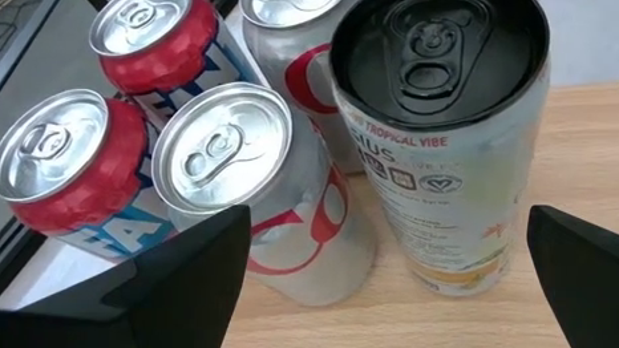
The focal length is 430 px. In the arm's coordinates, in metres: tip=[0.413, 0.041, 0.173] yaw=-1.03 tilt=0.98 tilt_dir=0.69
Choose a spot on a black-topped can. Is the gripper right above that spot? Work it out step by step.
Black-topped can: at (439, 130)
Spot straight below the gripper: (424, 332)
Gap right in the picture ≈ 0.016 m
Gap up in the picture ≈ 0.010 m
Picture right, in the arm's axes = (cos(yaw), sin(yaw)) = (cos(-1.03), sin(-1.03)) = (0.515, -0.857)
Picture up, in the arm's axes = (-sin(yaw), cos(yaw)) = (0.857, 0.515)
Move = gap right × picture right + gap up × picture up = 0.016 × (0.515, -0.857) + 0.010 × (0.857, 0.515) = (0.017, -0.009) m
New position = tip + move = (0.413, 0.041) + (0.017, -0.009) = (0.430, 0.032) m
Distance to move = √(0.017² + (-0.009)²) = 0.019 m
Lined up (within 0.02 m)? 0.019 < 0.02, so yes
